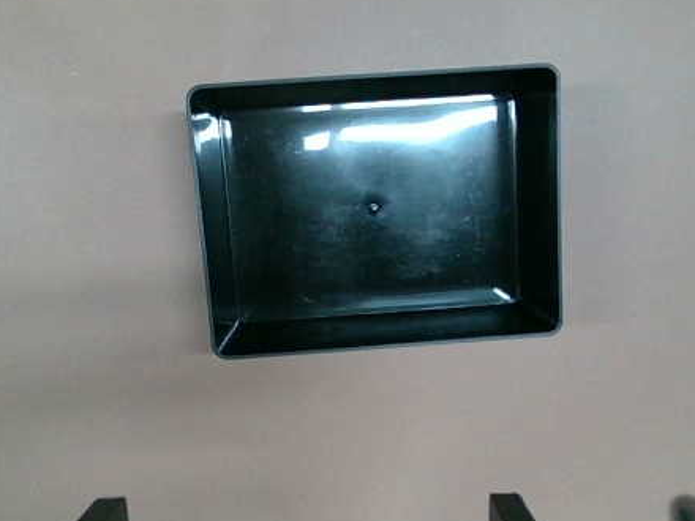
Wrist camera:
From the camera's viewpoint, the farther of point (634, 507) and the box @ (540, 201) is point (634, 507).
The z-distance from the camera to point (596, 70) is 24 inches.
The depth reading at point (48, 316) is 25 inches.
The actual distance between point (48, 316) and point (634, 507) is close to 27 inches.
